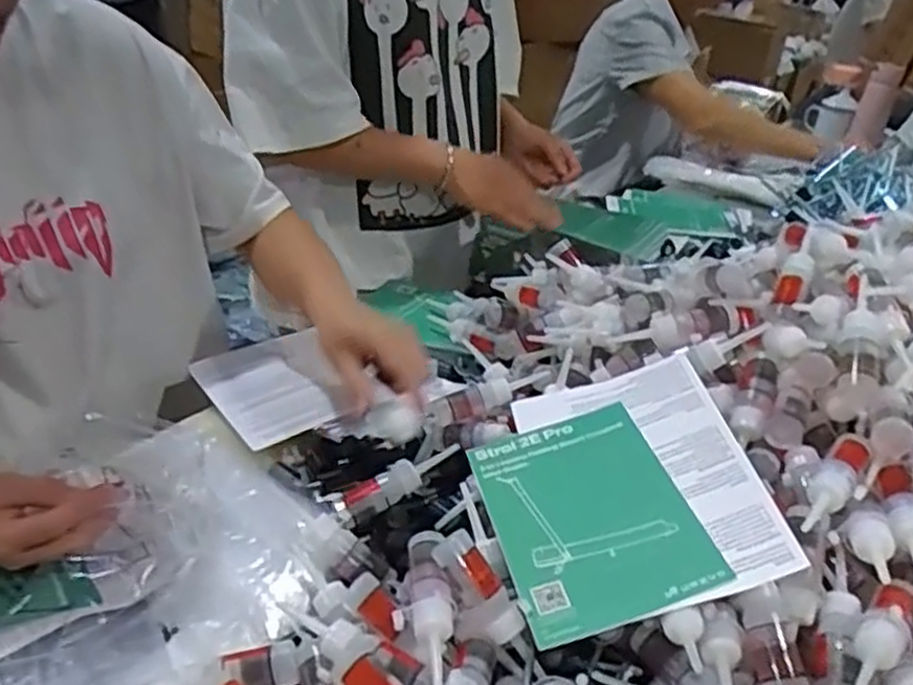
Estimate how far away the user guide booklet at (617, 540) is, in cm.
54.0
